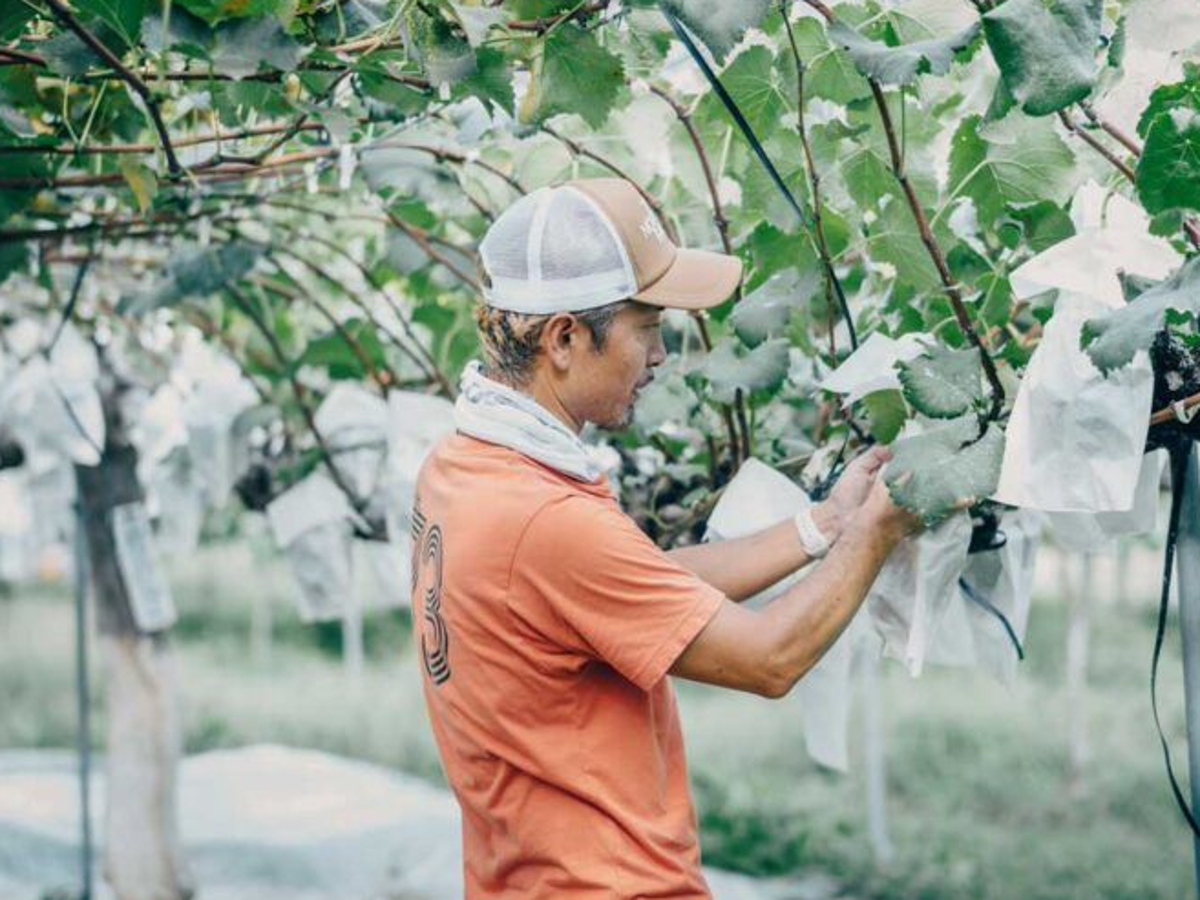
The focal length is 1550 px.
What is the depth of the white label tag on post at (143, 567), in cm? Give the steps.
Opposite edges: (124, 504), (160, 633)
Actual span: about 34.5 cm
Span in pixels = sqrt((160 - 124)^2 + (633 - 504)^2) = 134 px
Distance = focal length * actual span / span in pixels = 1550 * 34.5 / 134 = 399.1 cm
